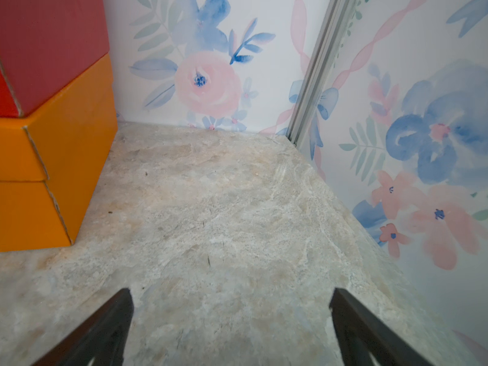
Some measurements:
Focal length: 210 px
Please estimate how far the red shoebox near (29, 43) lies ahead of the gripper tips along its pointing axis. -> For the fingertips to be even with the red shoebox near (29, 43), the arm must advance 9.8 cm.
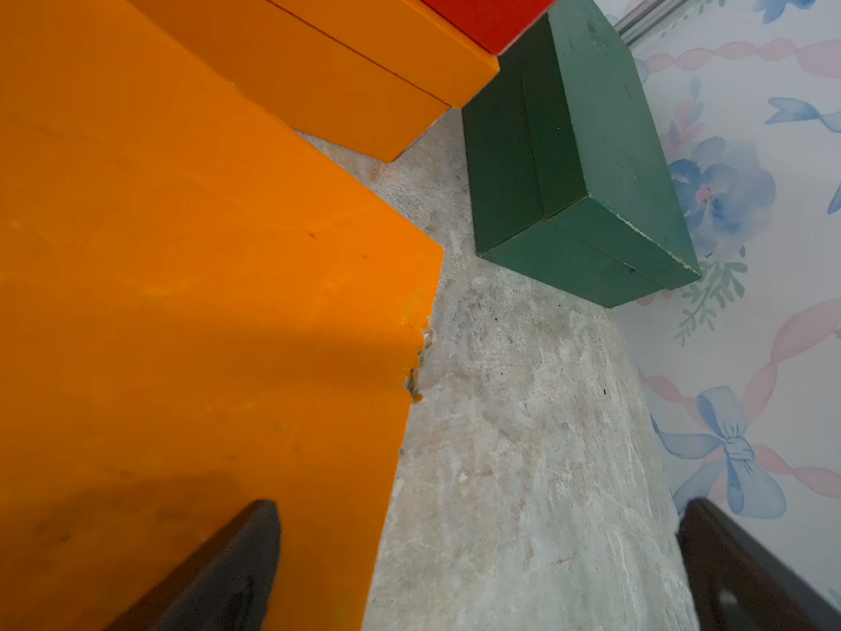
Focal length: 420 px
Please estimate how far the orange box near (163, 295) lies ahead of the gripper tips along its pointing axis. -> For the fingertips to be even with the orange box near (163, 295), the arm must advance 2.5 cm.
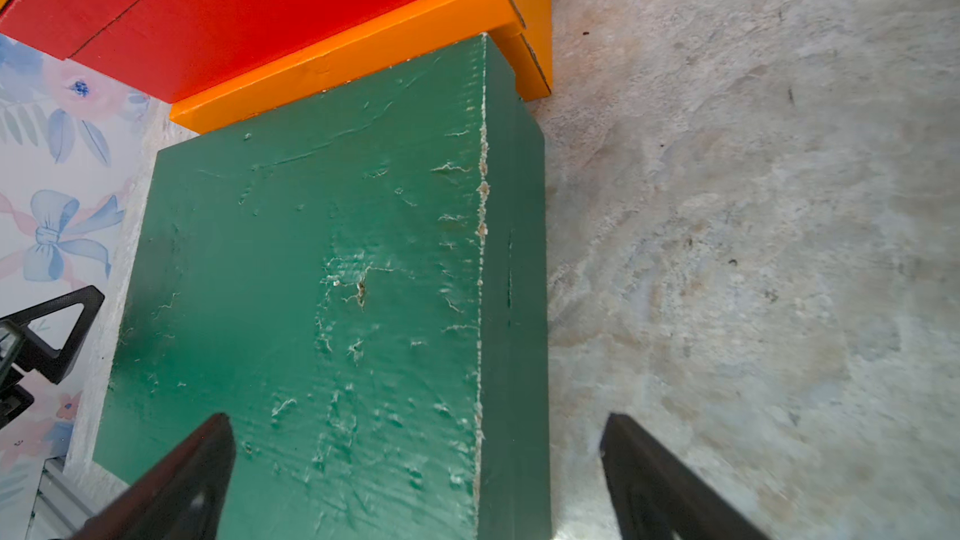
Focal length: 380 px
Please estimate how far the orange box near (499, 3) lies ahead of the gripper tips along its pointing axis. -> For the fingertips to be even with the orange box near (499, 3), the arm must advance 16.8 cm.
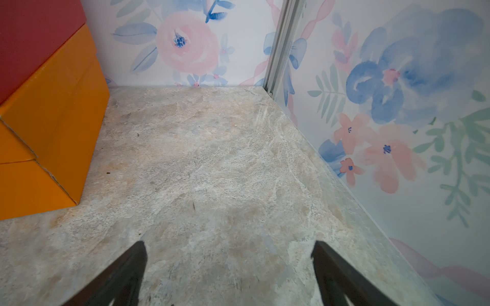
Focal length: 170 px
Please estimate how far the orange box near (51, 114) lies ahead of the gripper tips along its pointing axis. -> For the fingertips to be even with the orange box near (51, 114), the arm must advance 10.6 cm.
